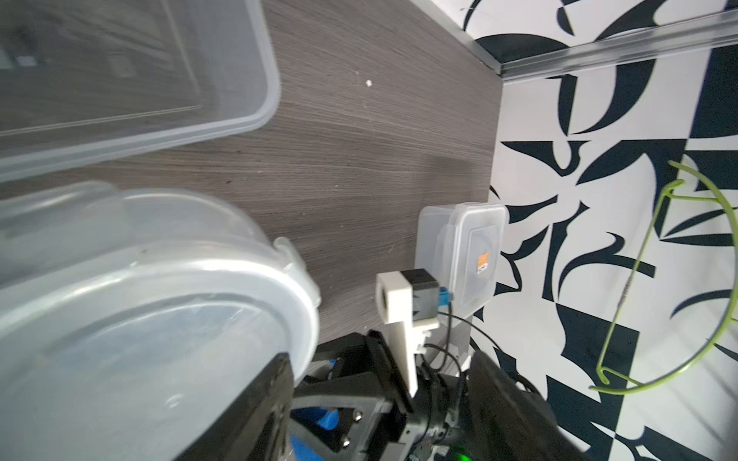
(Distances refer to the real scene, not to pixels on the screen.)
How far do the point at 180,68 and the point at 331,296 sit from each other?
0.246m

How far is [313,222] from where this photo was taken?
0.282 m

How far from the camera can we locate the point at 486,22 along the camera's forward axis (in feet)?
1.403

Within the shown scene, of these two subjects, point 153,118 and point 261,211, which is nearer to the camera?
point 153,118

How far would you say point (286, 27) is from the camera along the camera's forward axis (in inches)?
9.13

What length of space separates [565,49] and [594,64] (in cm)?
5.8

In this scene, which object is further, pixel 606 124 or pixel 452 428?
pixel 606 124

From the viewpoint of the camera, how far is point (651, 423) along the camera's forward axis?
0.482 metres

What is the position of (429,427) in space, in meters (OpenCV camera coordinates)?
(0.043, 0.151, 0.202)

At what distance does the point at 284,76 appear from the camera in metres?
0.237

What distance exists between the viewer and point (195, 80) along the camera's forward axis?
19.2 centimetres

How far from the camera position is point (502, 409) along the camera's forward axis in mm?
71

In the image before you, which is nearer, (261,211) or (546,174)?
(261,211)

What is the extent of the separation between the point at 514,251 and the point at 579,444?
410 millimetres

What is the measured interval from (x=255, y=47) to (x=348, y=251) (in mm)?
213

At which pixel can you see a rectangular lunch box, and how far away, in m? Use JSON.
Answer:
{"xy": [458, 255], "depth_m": 0.370}

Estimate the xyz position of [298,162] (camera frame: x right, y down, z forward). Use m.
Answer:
(-0.076, -0.056, 0.259)

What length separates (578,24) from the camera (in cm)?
42.3
